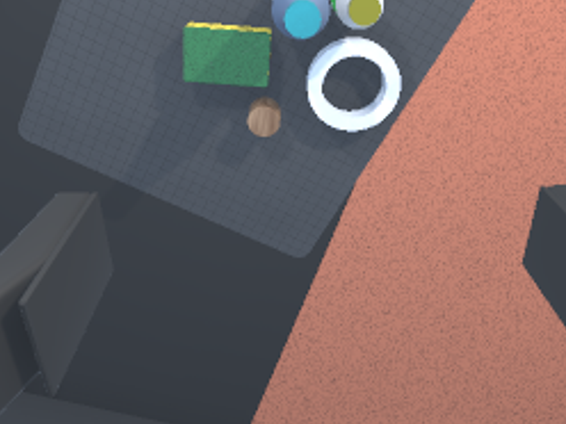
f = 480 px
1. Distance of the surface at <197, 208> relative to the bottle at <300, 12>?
14.0 inches
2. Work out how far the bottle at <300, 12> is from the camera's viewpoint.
14.3 inches
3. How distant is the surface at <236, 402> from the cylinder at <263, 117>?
20.4 inches
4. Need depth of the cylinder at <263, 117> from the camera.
21.7 inches
